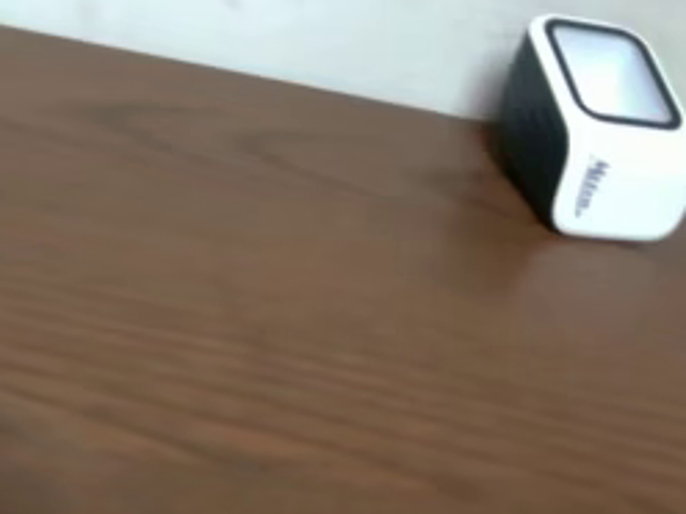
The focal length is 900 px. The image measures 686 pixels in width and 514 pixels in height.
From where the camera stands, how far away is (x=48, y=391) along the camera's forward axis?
1.026 ft

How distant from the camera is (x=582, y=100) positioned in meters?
0.50

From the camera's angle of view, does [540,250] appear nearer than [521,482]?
No

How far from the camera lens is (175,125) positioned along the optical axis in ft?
1.66

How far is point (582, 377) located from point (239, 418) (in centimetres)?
16.5

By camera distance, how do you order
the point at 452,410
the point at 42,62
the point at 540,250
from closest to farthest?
1. the point at 452,410
2. the point at 540,250
3. the point at 42,62

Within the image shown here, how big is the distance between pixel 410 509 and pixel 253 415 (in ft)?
0.22

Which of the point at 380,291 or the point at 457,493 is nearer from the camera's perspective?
the point at 457,493

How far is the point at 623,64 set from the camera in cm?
53.9

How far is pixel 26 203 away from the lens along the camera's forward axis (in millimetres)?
405

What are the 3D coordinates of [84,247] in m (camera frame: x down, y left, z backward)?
(-0.004, 0.114, -0.389)

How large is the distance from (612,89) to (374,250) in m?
0.18

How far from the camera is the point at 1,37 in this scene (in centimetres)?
54.4

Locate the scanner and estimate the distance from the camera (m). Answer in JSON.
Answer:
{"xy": [609, 128], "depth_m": 0.492}

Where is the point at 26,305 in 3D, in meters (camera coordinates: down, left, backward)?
(0.019, 0.126, -0.347)

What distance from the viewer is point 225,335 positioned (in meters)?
0.36

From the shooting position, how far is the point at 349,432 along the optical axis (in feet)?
1.11

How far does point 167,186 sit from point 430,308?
144mm
